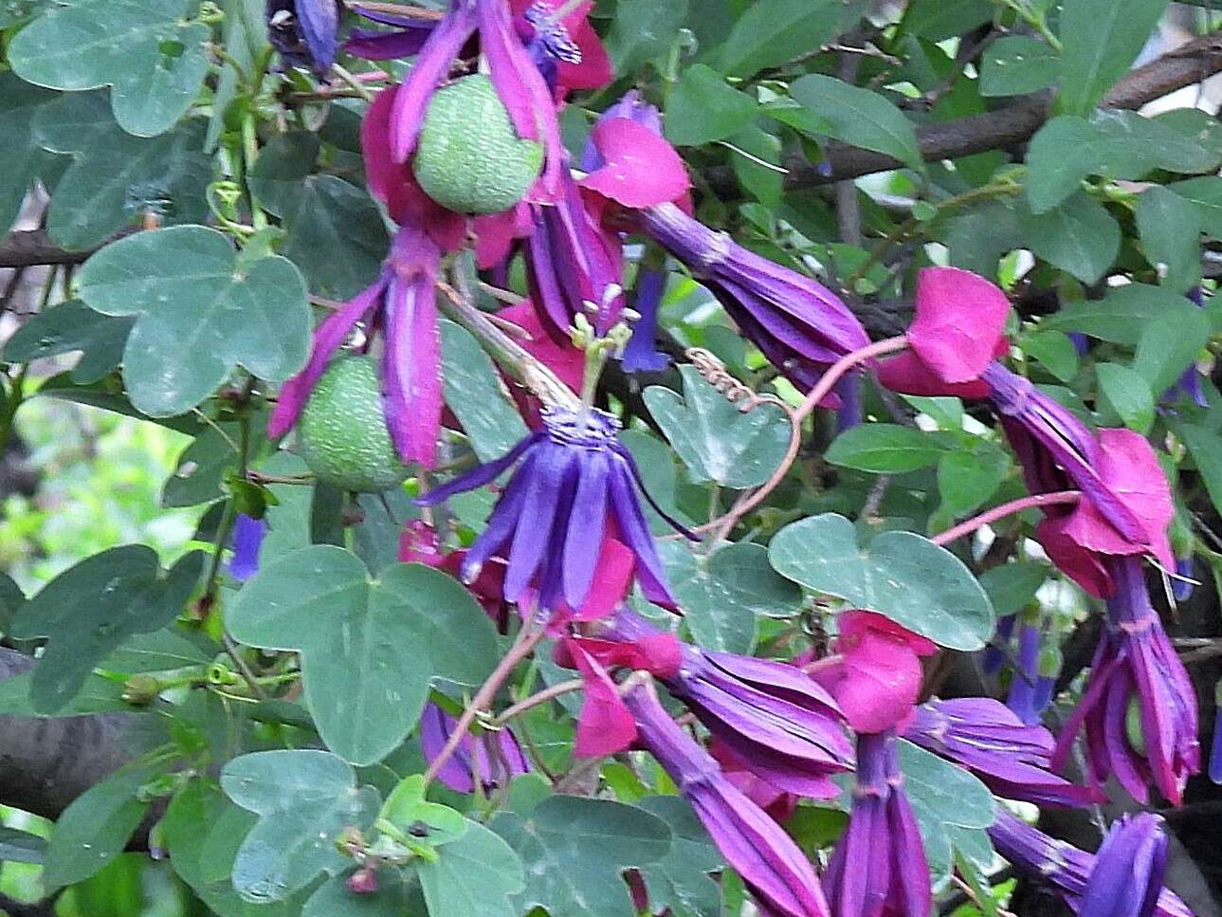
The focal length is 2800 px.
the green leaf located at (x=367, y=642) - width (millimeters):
63
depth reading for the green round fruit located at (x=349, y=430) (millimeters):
647
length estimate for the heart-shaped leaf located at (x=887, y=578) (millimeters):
59
